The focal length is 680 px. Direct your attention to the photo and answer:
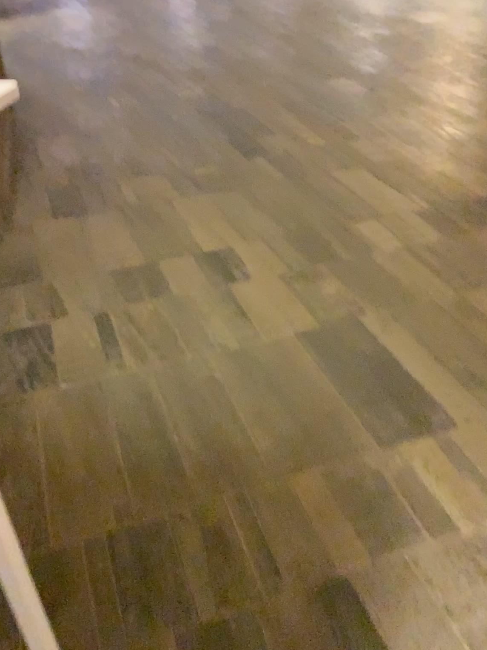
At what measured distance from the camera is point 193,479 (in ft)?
5.99

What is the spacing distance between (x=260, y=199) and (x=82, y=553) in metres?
2.15

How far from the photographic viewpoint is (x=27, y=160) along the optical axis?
12.9 feet

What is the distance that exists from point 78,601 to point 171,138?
3.26 m

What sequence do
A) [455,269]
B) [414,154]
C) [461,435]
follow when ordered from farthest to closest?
[414,154], [455,269], [461,435]

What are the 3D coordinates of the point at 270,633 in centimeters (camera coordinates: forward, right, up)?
(146, 6, -64)

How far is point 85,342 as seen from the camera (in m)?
2.38

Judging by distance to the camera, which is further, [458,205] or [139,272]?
[458,205]

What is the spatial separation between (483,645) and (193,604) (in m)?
0.60

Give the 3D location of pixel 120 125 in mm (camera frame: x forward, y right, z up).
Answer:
(4516, -830, 1341)

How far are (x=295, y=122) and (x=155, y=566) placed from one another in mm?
3455

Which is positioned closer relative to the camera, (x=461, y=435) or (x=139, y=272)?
(x=461, y=435)

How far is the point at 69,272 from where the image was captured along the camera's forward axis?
281cm

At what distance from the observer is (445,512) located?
1712 millimetres

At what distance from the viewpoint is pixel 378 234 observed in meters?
3.02

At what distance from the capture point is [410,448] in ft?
6.23

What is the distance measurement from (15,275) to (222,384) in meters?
1.15

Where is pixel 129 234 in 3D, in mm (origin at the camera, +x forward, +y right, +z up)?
(3098, -520, 415)

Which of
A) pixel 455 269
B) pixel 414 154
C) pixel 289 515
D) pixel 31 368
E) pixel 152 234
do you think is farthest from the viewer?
pixel 414 154

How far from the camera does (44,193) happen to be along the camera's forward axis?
3.53 meters

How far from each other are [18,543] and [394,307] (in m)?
1.50

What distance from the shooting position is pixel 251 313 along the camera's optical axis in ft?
8.18

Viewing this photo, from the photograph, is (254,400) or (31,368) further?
(31,368)
